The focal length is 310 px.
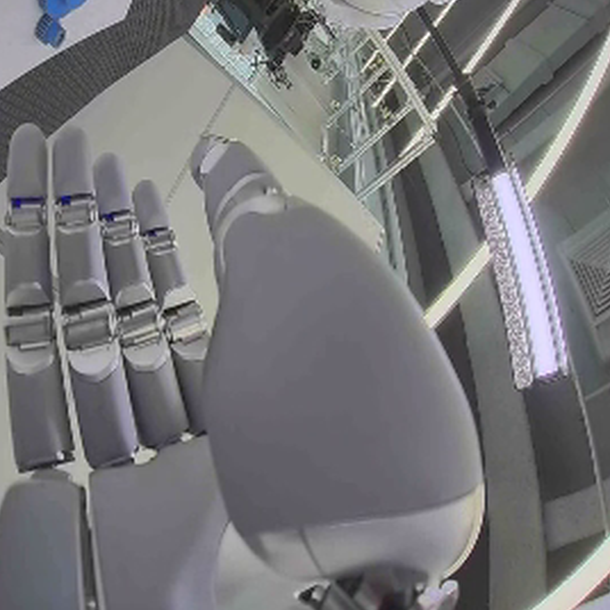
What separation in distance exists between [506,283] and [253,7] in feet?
6.350

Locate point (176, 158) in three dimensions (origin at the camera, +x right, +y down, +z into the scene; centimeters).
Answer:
(-52.2, -48.1, 112.8)

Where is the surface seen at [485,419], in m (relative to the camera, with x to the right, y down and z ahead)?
(1.484, 0.771, 2.304)

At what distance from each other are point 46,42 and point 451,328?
3020 millimetres

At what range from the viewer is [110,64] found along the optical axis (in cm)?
35.0

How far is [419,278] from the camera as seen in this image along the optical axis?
301.2 cm

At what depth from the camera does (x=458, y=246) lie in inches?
109.46

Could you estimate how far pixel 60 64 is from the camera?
221 millimetres

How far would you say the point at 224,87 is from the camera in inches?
47.57

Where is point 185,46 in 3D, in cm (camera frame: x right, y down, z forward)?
(-49.5, -89.9, 107.0)

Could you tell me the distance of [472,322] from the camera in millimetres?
2642

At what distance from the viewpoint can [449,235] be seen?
114.69 inches

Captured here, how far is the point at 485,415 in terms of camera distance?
7.597 feet

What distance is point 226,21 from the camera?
168.3 cm
